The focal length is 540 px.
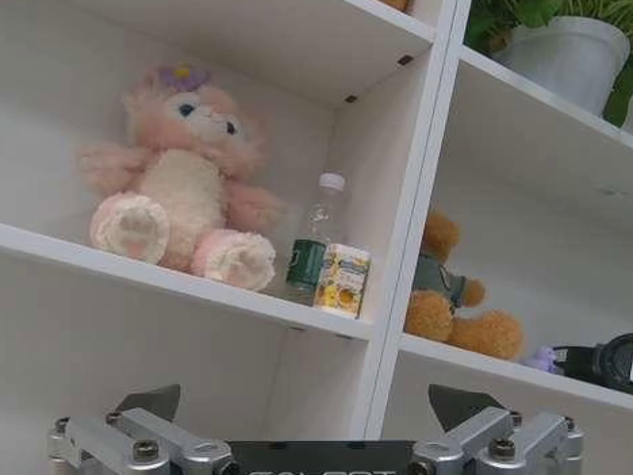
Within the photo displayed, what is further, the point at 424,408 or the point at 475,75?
the point at 424,408

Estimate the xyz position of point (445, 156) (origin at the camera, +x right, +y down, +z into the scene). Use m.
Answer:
(0.214, -0.134, 0.922)

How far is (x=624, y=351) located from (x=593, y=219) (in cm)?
31.8

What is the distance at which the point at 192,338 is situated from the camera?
72.1 centimetres

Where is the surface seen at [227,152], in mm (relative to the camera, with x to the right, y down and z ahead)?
(-107, -102, 643)

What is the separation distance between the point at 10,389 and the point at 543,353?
722 mm

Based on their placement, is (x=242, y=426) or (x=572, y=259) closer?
(x=242, y=426)

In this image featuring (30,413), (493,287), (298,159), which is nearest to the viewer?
(30,413)

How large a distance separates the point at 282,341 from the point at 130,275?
13.72 inches

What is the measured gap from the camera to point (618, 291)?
42.52 inches

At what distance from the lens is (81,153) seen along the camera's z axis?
570 millimetres

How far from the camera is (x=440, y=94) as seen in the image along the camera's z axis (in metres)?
0.632

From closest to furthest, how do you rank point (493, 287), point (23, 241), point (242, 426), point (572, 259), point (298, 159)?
point (23, 241)
point (242, 426)
point (298, 159)
point (493, 287)
point (572, 259)

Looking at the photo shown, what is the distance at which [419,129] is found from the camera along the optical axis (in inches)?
24.24

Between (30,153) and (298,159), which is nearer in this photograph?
(30,153)

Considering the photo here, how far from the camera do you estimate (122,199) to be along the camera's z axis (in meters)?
0.493

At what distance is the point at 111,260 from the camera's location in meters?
0.461

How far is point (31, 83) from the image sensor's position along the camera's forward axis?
66.6 cm

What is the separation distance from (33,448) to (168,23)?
56.8cm

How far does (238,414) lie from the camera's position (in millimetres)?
738

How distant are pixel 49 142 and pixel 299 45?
13.48 inches

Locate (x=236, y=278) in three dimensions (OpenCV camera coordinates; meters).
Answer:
(-0.082, 0.041, 0.535)

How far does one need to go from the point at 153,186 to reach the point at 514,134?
51.8cm
